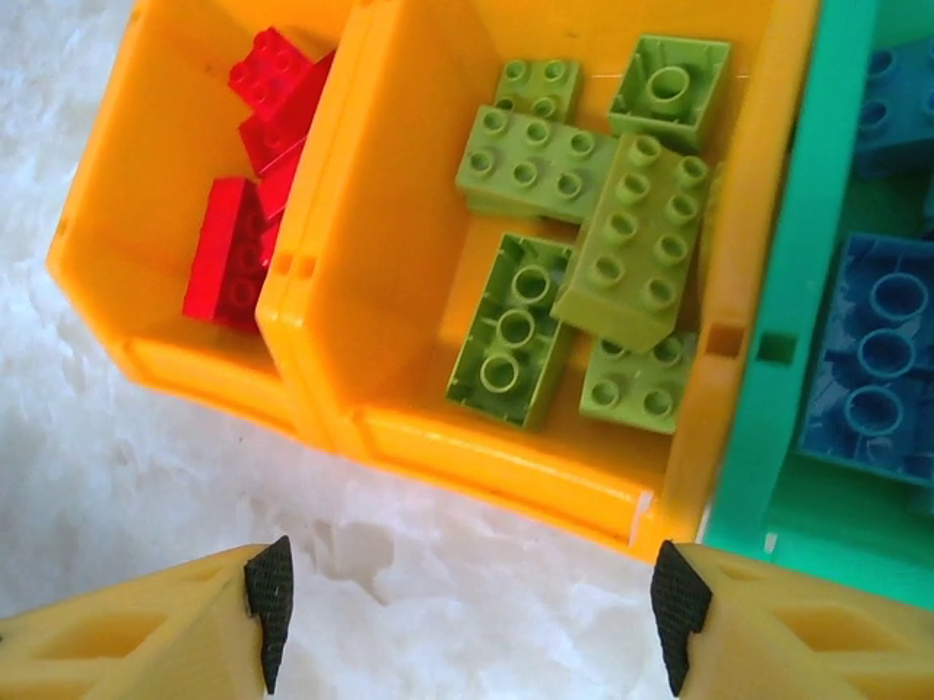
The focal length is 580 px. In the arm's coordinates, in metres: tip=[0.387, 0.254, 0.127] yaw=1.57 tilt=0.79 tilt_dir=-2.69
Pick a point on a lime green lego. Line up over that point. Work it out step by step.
Lime green lego: pixel (620, 292)
Going straight down, the gripper lands at: (582, 539)
Error right in the picture: about 0.018 m
Error up in the picture: about 0.067 m
Picture right, in the arm's axes = (cos(yaw), sin(yaw)) = (cos(1.57), sin(1.57)) = (0.001, 1.000)
Picture up, in the arm's axes = (-sin(yaw), cos(yaw)) = (-1.000, 0.001)
Move = error right * picture right + error up * picture up = 0.018 * (0.001, 1.000) + 0.067 * (-1.000, 0.001) = (-0.067, 0.018) m
Target = tip + move = (0.387, 0.254) + (-0.067, 0.018) = (0.320, 0.272) m
Distance to move = sqrt((-0.067)^2 + 0.018^2) = 0.069 m
Lined up before moving (within 0.02 m)? 0.069 >= 0.02, so no
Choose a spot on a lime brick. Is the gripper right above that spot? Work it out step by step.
Lime brick: pixel (673, 88)
Going straight down, the gripper lands at: (582, 539)
Error right in the picture: about 0.037 m
Error up in the picture: about 0.146 m
Picture right, in the arm's axes = (cos(yaw), sin(yaw)) = (cos(1.57), sin(1.57)) = (0.001, 1.000)
Picture up, in the arm's axes = (-sin(yaw), cos(yaw)) = (-1.000, 0.001)
Move = error right * picture right + error up * picture up = 0.037 * (0.001, 1.000) + 0.146 * (-1.000, 0.001) = (-0.146, 0.037) m
Target = tip + move = (0.387, 0.254) + (-0.146, 0.037) = (0.241, 0.291) m
Distance to move = sqrt((-0.146)^2 + 0.037^2) = 0.151 m
Lined up (within 0.02 m)? 0.151 >= 0.02, so no
